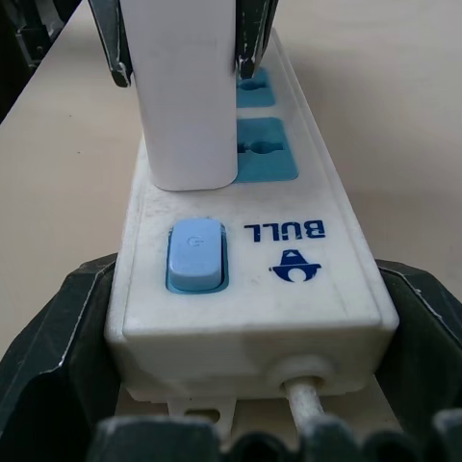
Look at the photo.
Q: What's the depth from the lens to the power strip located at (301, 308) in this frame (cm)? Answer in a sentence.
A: In camera coordinates, the power strip located at (301, 308) has a depth of 6.9 centimeters.
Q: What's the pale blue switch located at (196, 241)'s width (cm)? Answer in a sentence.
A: The pale blue switch located at (196, 241) is roughly 1.1 centimeters across.
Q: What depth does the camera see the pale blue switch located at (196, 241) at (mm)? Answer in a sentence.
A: Relative to the camera, the pale blue switch located at (196, 241) sits at a depth of 78 millimeters.
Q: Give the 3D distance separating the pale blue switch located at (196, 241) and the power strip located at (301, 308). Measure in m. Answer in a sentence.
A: A straight line from the pale blue switch located at (196, 241) to the power strip located at (301, 308) would be 0.024 meters long.
